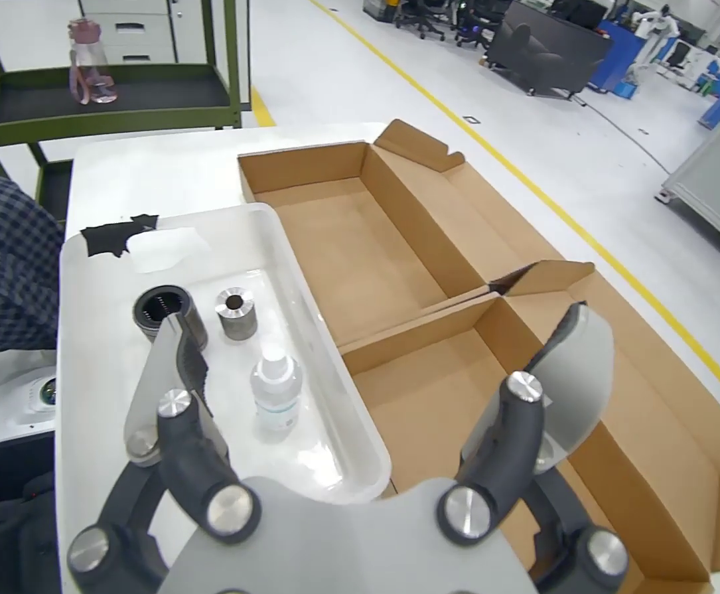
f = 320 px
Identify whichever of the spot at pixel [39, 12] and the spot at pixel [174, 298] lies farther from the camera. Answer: spot at pixel [39, 12]
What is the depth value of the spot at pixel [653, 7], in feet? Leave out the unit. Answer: 14.1
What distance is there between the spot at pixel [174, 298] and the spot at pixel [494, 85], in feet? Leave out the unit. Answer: 12.7
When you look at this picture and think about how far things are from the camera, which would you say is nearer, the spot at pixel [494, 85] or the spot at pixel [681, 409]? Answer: spot at pixel [681, 409]
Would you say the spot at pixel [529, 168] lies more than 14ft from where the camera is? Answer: Nope
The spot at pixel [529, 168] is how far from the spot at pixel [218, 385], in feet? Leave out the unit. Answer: 7.9
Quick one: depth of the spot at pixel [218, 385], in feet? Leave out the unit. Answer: 1.1
